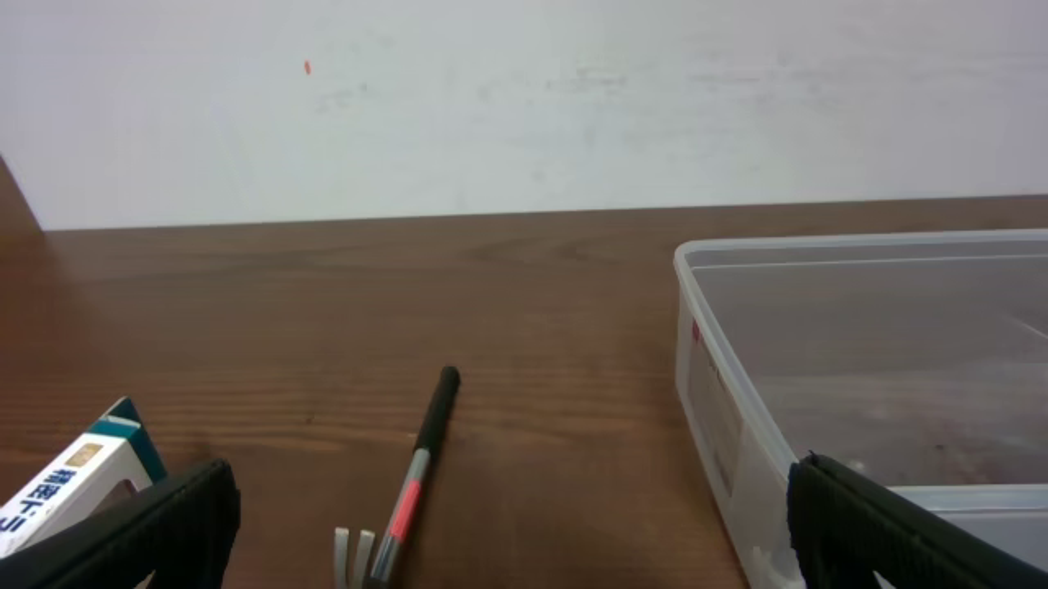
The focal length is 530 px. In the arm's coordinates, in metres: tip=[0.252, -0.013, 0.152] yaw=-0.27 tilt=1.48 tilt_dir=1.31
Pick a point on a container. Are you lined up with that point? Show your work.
Container: pixel (863, 337)
Where the gripper would land if lowered straight down: below the picture
Gap right in the picture ~ 0.221 m
Gap up in the picture ~ 0.225 m
Picture right, in the arm's axes = (cos(yaw), sin(yaw)) = (cos(-0.27), sin(-0.27)) = (0.964, -0.267)
Picture up, in the arm's axes = (-sin(yaw), cos(yaw)) = (0.267, 0.964)
Move = gap right * picture right + gap up * picture up = 0.221 * (0.964, -0.267) + 0.225 * (0.267, 0.964) = (0.273, 0.158) m
Goal = tip + move = (0.252, -0.013) + (0.273, 0.158) = (0.525, 0.145) m
Distance to move = sqrt(0.273**2 + 0.158**2) = 0.315 m
Lined up (within 0.02 m)? 0.315 >= 0.02, so no
